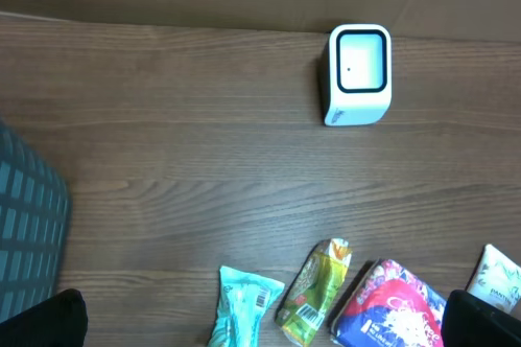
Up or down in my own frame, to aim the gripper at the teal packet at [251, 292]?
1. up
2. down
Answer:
2
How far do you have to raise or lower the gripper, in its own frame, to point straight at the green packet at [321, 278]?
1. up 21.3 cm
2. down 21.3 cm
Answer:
2
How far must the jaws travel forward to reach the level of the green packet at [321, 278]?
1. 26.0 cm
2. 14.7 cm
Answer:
1
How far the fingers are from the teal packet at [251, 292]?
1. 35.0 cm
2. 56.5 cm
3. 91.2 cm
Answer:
1
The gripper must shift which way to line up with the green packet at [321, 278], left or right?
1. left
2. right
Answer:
2
